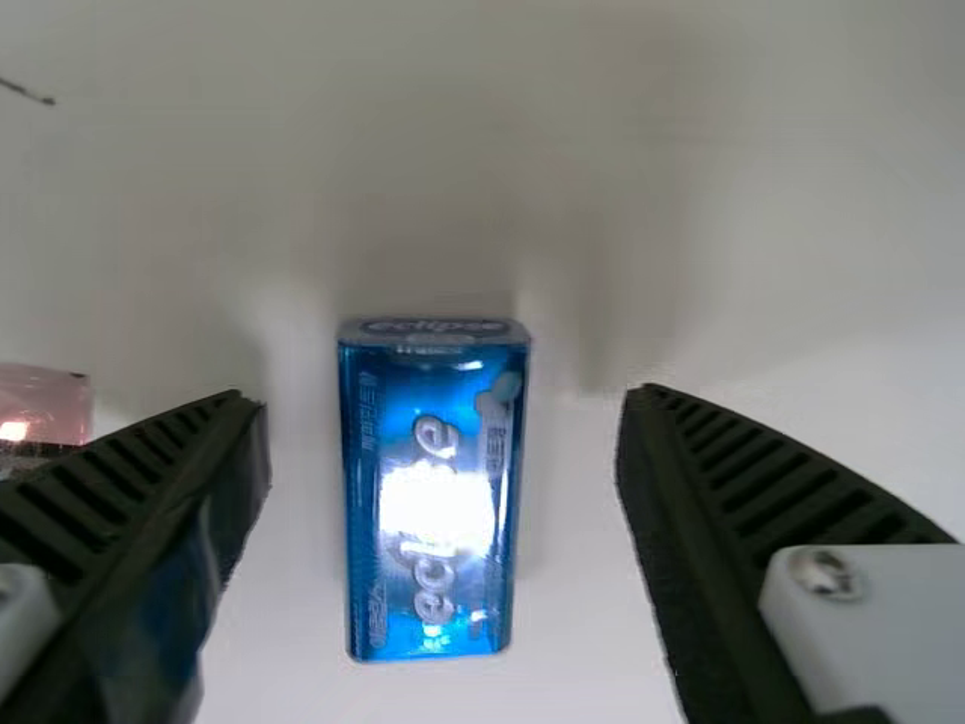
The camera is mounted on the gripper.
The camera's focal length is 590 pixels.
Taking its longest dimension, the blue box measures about 7.6cm.
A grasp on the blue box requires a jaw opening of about 3.5cm.
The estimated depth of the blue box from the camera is 11.5cm.
